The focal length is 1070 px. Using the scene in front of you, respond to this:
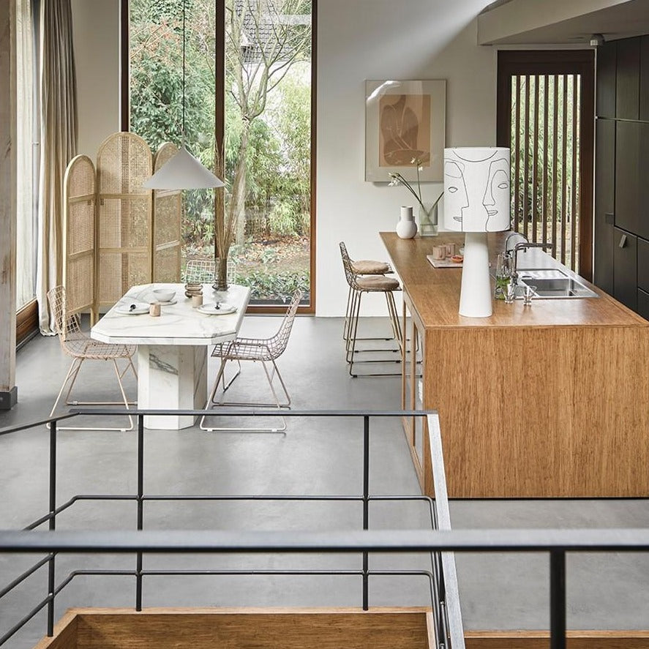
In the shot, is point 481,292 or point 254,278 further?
point 254,278

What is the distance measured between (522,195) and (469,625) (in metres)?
7.22

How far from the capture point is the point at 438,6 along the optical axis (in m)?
10.2

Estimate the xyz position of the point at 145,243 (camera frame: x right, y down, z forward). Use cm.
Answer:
(-158, -72, 946)

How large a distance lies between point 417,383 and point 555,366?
163 centimetres

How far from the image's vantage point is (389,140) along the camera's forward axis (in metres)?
10.4

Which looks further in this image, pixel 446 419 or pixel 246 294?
pixel 246 294

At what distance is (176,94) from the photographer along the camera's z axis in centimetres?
1047

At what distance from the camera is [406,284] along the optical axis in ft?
20.9

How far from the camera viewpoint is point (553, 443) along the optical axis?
17.5 feet

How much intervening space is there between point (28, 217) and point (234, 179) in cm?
222

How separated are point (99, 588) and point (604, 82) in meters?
6.61

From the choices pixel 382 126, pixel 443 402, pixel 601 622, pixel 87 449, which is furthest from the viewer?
pixel 382 126

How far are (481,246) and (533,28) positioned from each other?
343 cm

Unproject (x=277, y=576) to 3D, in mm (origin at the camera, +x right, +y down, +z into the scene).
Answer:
(-196, 1055, 4496)

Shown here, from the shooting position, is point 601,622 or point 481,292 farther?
point 481,292

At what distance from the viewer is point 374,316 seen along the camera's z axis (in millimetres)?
10508

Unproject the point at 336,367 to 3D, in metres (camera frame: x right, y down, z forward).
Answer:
(0.09, 0.34, 8.38)

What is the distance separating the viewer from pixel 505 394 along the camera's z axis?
5277 mm

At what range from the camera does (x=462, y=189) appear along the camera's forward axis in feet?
17.1

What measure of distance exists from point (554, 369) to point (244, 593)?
6.33 ft

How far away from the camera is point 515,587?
435cm

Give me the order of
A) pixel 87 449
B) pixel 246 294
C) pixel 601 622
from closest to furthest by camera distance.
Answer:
pixel 601 622, pixel 87 449, pixel 246 294
